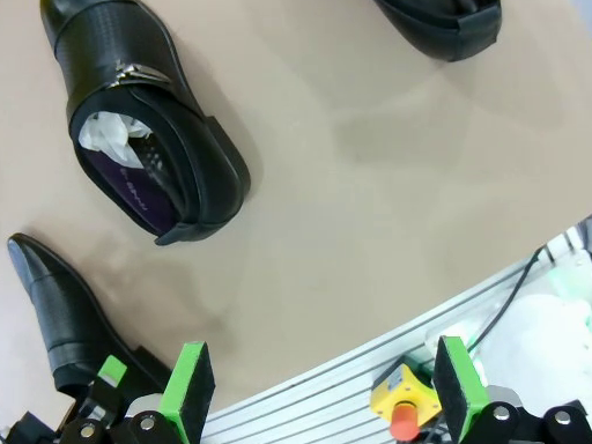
further back: the spot at [363, 78] or the spot at [250, 214] = The spot at [250, 214].
closest between the spot at [357, 419] and the spot at [115, 392] = The spot at [115, 392].
range the spot at [110, 402] to the spot at [250, 214] = 21 cm.
